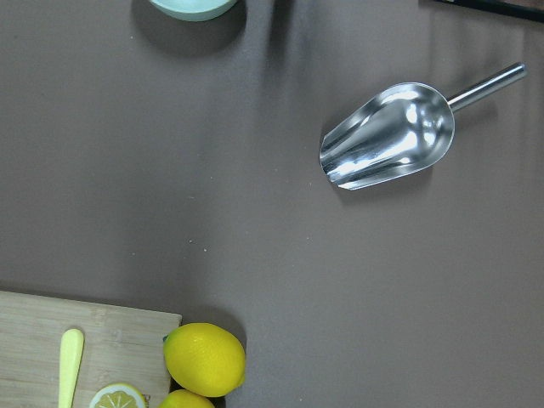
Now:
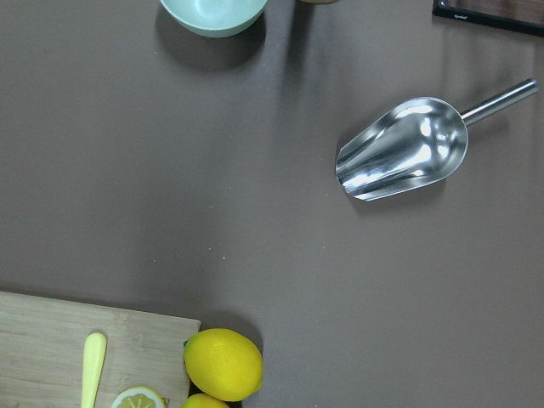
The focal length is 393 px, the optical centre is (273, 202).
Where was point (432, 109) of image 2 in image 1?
[418, 95]
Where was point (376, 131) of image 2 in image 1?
[362, 117]
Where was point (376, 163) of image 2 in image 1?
[362, 151]
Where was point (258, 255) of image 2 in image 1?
[241, 247]
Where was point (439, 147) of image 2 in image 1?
[426, 134]
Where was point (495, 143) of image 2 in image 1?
[483, 129]
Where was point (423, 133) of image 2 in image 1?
[409, 119]
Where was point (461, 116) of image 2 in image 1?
[447, 102]
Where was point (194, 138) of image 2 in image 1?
[173, 127]
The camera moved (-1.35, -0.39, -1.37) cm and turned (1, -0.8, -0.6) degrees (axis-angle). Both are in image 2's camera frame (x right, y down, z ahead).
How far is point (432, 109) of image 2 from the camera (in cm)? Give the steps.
Match in image 1: (418, 95)
Lens distortion: small
Corrected for the turn = (418, 95) rotated by (-1, 0.8, 0.6) degrees = (425, 103)
Parallax in x = 425 − 432 = -7 px, too small to triangulate
Depth ≈ 44.3 cm
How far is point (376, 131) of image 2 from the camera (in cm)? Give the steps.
Match in image 1: (362, 117)
Lens distortion: small
Corrected for the turn = (362, 117) rotated by (-1, 0.8, 0.6) degrees = (368, 125)
Parallax in x = 368 − 376 = -8 px, too small to triangulate
Depth ≈ 45.6 cm
